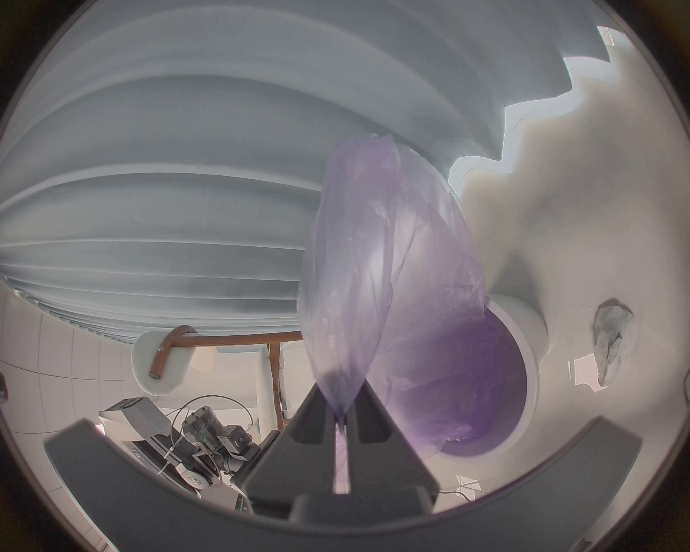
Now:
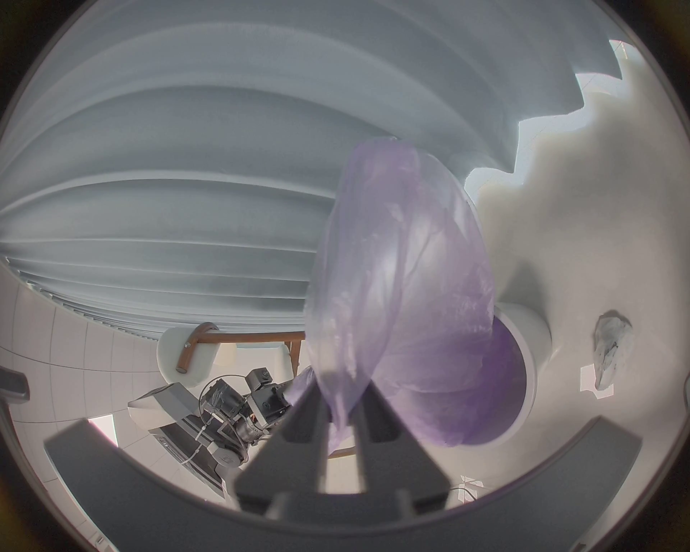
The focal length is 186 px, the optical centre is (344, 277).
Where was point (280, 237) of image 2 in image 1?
[254, 232]
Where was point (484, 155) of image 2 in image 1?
[470, 141]
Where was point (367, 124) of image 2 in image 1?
[343, 108]
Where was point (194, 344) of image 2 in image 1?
[168, 348]
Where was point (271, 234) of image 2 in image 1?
[244, 229]
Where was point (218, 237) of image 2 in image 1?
[189, 233]
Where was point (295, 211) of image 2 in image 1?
[269, 204]
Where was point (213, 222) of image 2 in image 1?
[183, 217]
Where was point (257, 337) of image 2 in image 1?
[233, 340]
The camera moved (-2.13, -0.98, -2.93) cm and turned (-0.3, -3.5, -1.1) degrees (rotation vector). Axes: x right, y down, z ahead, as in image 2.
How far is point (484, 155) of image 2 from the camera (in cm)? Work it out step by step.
Same point in image 1: (470, 141)
Lens distortion: too large to triangulate
Estimated depth ≈ 25.6 cm
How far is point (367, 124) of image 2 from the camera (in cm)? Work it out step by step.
Same point in image 1: (343, 108)
Lens distortion: too large to triangulate
Estimated depth ≈ 26.9 cm
